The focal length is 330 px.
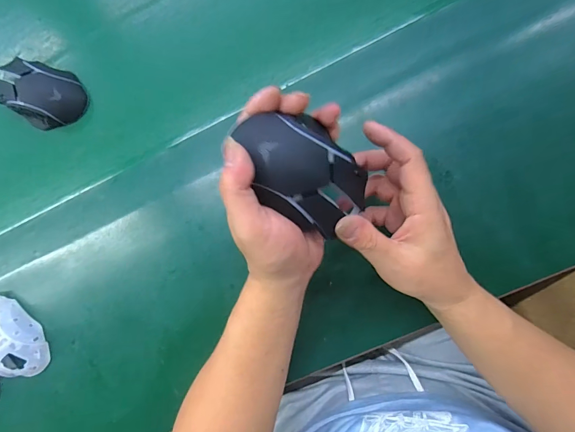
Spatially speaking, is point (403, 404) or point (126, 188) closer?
point (403, 404)

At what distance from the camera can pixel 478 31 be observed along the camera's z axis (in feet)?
1.24

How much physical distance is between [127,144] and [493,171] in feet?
1.39

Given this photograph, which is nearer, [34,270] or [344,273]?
[344,273]

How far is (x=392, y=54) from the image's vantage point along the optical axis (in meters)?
0.38

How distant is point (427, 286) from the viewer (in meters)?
0.27

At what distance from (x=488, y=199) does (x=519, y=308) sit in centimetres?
19.2

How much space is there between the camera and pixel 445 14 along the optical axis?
38.0 centimetres

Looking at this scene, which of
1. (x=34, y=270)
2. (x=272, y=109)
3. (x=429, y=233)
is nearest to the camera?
(x=272, y=109)

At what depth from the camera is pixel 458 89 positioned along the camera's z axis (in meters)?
0.37

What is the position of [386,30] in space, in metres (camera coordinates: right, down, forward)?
(0.110, -0.208, 0.384)

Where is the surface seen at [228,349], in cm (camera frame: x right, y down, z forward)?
(-5.3, 11.8, 28.7)

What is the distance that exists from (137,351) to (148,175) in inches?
8.25

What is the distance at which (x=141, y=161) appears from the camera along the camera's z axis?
40.3cm

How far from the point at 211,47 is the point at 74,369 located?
0.42 meters

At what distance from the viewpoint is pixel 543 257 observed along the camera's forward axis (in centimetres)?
34.5

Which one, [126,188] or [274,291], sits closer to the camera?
[274,291]

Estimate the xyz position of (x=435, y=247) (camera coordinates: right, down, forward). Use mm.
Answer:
(116, 25, 264)

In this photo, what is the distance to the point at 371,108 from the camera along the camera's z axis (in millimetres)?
371

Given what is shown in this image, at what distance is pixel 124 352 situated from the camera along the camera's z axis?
378 millimetres

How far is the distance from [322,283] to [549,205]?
0.786ft

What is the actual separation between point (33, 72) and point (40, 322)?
0.988ft

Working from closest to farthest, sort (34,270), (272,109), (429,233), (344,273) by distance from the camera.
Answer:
(272,109), (429,233), (344,273), (34,270)
